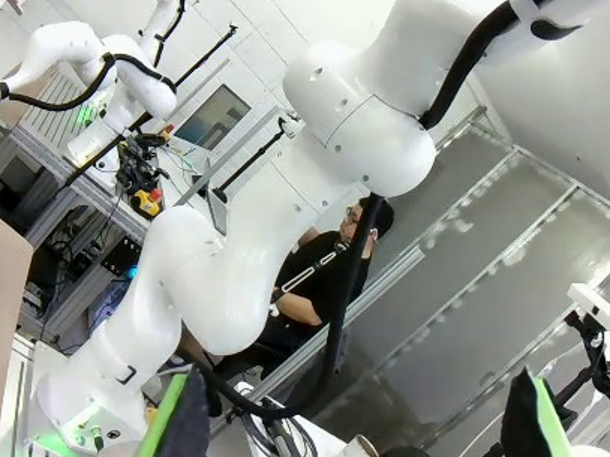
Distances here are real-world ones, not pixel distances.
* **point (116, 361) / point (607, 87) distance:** 245 centimeters
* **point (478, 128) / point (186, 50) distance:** 219 centimeters
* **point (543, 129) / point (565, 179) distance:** 35 centimeters
